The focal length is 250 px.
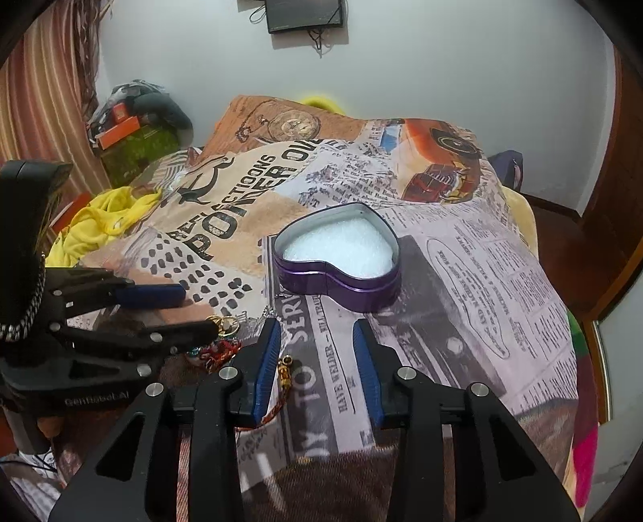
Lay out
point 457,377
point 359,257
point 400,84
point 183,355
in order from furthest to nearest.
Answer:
point 400,84 > point 359,257 > point 183,355 > point 457,377

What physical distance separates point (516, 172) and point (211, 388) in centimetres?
146.4

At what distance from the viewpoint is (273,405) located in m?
0.13

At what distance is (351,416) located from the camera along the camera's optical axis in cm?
11.7

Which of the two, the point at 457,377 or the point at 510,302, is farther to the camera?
the point at 510,302

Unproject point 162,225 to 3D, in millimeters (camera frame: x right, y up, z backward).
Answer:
(-174, 46, -246)

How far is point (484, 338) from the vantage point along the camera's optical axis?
0.465 feet

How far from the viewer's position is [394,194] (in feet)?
0.99

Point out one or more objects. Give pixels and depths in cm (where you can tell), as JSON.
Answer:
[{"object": "purple heart-shaped tin", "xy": [342, 285], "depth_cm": 17.0}, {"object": "red bangle", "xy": [285, 372]}]

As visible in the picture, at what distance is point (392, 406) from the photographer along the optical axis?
61 millimetres

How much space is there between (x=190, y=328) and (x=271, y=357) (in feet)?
0.24

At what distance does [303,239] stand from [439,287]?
12.2cm

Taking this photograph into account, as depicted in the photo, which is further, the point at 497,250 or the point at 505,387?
the point at 497,250

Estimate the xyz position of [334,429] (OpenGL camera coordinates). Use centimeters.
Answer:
(1.1, -8.9, -11.3)

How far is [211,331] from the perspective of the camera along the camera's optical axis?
0.15 m

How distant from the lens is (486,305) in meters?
0.16

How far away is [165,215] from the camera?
10.65 inches

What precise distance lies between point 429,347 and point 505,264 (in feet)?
0.43
